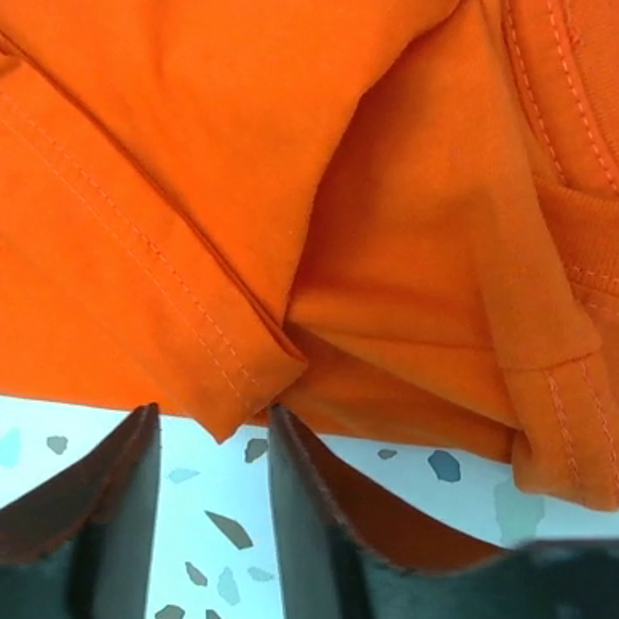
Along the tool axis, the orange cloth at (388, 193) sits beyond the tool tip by 4.7 cm.
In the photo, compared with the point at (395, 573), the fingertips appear higher.
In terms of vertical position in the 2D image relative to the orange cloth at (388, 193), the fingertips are further down.
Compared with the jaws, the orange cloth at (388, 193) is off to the right.
